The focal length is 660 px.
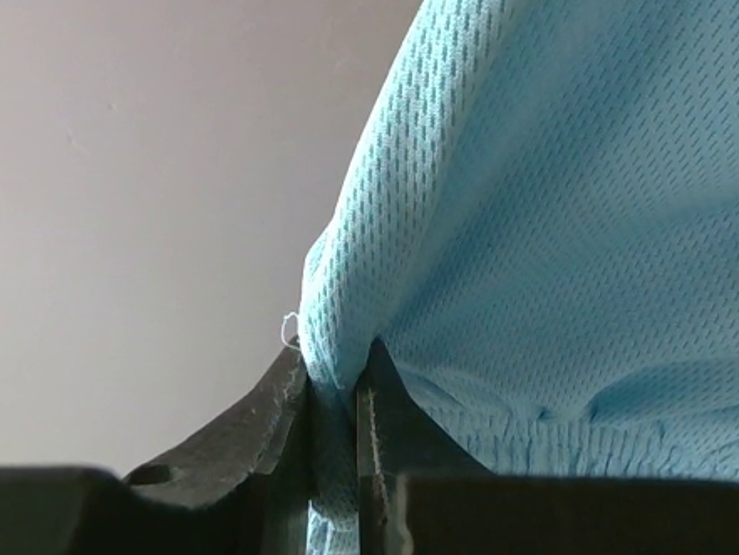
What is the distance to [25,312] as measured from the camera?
0.645 metres

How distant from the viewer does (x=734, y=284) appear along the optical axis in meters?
0.157

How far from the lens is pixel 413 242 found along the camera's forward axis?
118 millimetres

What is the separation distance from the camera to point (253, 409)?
0.098m

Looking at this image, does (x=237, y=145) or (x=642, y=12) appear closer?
(x=642, y=12)

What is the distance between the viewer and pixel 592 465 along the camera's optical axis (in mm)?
175

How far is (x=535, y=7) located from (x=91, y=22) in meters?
0.625

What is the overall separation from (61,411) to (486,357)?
0.634 metres

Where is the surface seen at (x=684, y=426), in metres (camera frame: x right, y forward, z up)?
(0.084, 0.176, -0.040)

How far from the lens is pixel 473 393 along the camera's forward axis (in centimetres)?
16.5

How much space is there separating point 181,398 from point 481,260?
0.639 m

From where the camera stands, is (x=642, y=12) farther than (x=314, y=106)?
No

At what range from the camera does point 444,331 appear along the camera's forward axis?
0.154 m

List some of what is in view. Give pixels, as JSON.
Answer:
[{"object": "mesh shorts", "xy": [617, 175]}]

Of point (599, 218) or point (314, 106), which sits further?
point (314, 106)

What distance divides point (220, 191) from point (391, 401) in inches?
24.91

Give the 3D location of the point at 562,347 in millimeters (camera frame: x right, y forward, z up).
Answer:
(48, 164, -17)

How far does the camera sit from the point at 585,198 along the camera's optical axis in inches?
5.65
